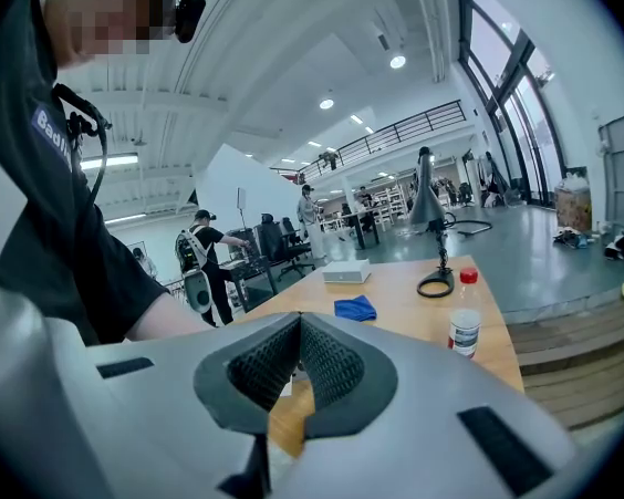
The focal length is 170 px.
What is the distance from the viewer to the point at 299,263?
307.5cm

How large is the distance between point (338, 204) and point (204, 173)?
164.34 inches

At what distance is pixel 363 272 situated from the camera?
0.871 metres

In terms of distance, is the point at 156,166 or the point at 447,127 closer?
the point at 156,166

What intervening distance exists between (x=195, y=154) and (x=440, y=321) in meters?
3.772

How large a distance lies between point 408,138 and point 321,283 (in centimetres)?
561.1

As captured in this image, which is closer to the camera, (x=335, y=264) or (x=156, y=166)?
(x=335, y=264)

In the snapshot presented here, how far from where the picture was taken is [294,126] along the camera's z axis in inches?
167.74

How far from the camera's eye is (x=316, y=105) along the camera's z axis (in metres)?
3.607

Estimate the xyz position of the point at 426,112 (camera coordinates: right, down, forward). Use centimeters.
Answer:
(344.2, -393.1, 344.4)

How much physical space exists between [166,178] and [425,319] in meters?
4.438

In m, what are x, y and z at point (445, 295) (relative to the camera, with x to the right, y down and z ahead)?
(0.490, 0.180, 0.524)

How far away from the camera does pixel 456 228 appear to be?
8.829ft

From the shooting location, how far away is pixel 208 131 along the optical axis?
75.16 inches

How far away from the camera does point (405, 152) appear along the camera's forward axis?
4.371m

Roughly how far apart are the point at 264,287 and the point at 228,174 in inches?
99.84

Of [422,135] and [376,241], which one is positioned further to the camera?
[422,135]

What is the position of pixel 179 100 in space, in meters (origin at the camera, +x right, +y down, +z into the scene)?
(-1.426, -1.584, 1.082)

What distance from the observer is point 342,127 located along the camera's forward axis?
4.860 metres

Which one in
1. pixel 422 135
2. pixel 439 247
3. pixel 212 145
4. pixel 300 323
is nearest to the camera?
pixel 300 323

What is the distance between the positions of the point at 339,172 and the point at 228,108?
4.378m

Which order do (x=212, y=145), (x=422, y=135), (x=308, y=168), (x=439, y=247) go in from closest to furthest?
(x=439, y=247), (x=212, y=145), (x=422, y=135), (x=308, y=168)

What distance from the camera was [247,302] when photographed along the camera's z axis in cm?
205.4
